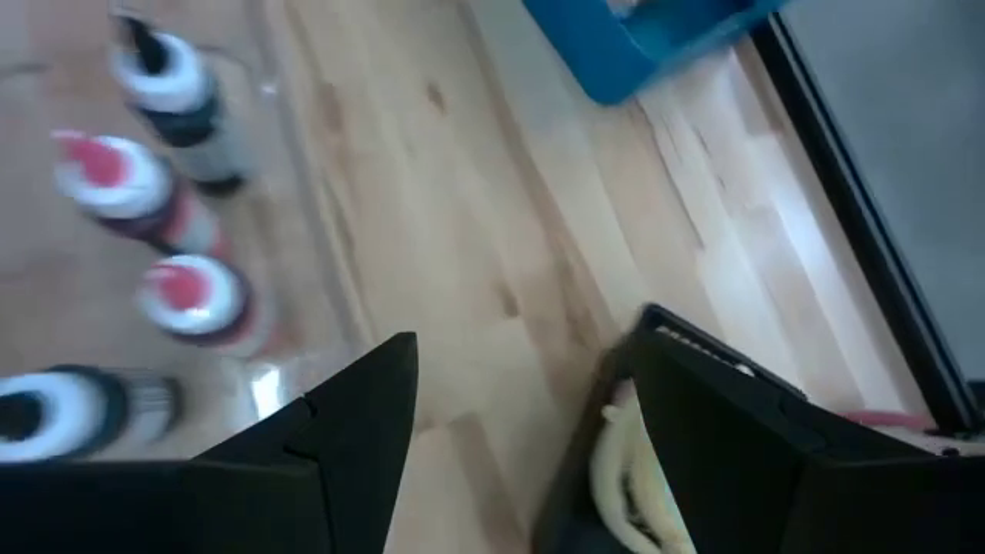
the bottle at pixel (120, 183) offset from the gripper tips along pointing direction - 7.8 cm
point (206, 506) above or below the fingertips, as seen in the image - Below
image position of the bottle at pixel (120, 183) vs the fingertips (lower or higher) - Higher
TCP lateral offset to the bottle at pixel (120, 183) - Left: 14.1 cm
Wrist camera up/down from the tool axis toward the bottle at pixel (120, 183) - Up
